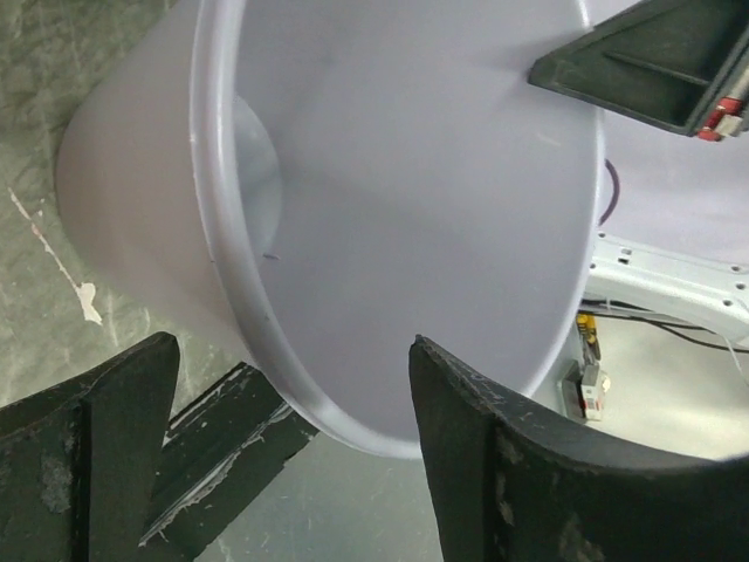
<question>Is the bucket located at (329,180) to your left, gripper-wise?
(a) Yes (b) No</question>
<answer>(b) No</answer>
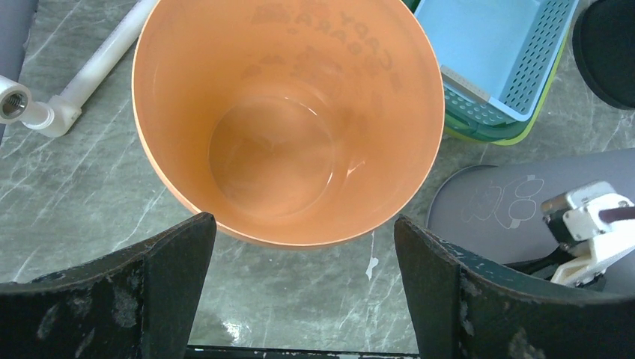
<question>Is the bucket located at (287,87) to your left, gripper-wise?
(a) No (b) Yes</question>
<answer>(b) Yes</answer>
